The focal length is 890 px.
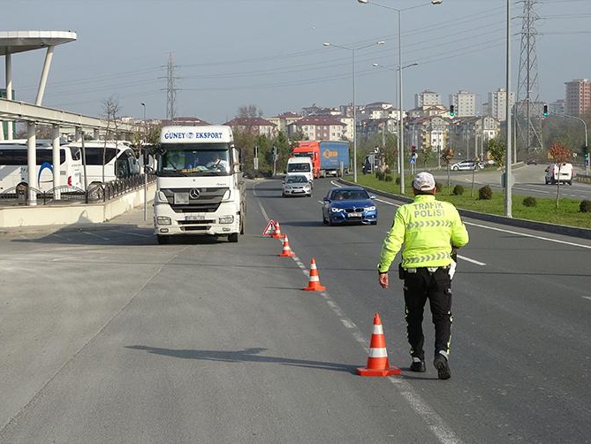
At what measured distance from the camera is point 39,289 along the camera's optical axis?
51.9ft

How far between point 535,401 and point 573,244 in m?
16.8

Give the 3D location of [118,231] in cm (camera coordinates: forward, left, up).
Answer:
(3297, 649, -34)

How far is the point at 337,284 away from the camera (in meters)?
15.6

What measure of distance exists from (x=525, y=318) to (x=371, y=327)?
2019 millimetres

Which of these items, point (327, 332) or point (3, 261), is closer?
point (327, 332)

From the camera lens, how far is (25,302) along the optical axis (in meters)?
14.2

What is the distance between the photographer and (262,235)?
29.4 meters

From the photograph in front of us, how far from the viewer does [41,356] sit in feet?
31.8

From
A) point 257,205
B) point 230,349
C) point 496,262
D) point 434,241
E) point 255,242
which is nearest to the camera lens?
point 434,241

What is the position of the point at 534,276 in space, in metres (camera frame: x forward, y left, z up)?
(15.98, -4.32, -0.98)

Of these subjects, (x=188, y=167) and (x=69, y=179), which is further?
(x=69, y=179)

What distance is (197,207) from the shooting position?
24628mm

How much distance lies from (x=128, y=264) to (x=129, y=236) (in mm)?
9899

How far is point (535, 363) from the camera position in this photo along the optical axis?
850cm

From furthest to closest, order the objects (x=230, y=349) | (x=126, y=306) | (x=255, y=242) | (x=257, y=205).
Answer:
(x=257, y=205)
(x=255, y=242)
(x=126, y=306)
(x=230, y=349)

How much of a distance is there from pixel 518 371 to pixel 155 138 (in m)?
63.7

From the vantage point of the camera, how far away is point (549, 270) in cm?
1695

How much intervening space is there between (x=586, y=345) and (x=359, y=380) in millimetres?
2891

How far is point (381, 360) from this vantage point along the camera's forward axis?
320 inches

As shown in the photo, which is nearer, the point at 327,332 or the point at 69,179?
the point at 327,332

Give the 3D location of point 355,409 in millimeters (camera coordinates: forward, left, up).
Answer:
(6945, -470, -1461)

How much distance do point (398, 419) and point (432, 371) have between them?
1814mm
